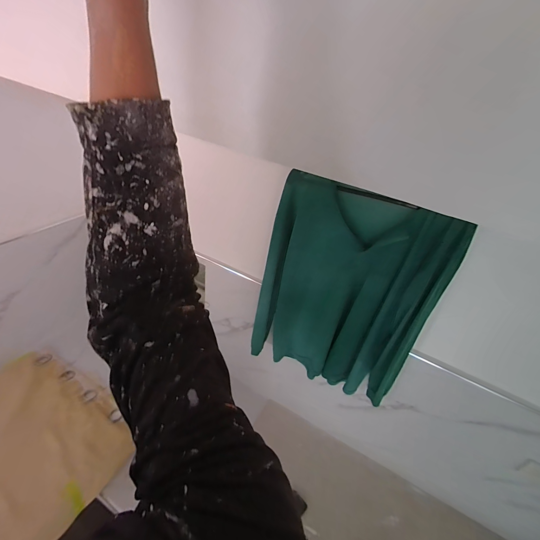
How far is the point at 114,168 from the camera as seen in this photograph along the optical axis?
225 mm

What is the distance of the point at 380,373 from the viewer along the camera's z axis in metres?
0.93

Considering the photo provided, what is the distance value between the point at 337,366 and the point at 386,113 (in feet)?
2.69

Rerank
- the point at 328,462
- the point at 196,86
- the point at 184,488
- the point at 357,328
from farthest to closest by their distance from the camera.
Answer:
the point at 328,462, the point at 357,328, the point at 196,86, the point at 184,488

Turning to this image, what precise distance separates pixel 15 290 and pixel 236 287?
86.8 cm

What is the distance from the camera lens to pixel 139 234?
242 millimetres

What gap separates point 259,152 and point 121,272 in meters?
0.22

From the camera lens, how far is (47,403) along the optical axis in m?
1.06

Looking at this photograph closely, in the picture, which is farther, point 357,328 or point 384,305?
point 357,328

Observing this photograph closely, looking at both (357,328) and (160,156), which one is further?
(357,328)

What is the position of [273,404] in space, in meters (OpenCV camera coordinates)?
(0.016, 0.603, 1.318)

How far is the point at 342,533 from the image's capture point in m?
1.12

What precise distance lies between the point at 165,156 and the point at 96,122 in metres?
0.05

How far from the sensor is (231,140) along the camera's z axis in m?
0.37

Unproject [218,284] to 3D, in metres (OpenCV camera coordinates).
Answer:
(-0.206, 0.059, 1.186)

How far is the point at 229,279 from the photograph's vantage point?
1.17 m

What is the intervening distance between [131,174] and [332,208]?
579 millimetres

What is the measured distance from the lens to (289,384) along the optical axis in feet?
4.16

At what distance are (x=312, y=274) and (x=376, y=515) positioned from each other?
98.9 cm

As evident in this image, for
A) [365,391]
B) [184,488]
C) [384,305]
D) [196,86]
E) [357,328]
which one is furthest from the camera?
[365,391]

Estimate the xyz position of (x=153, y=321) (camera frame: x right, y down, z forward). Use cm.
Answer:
(-9.2, 4.1, 23.4)

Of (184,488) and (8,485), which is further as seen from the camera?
(8,485)

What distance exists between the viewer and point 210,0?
30.4cm
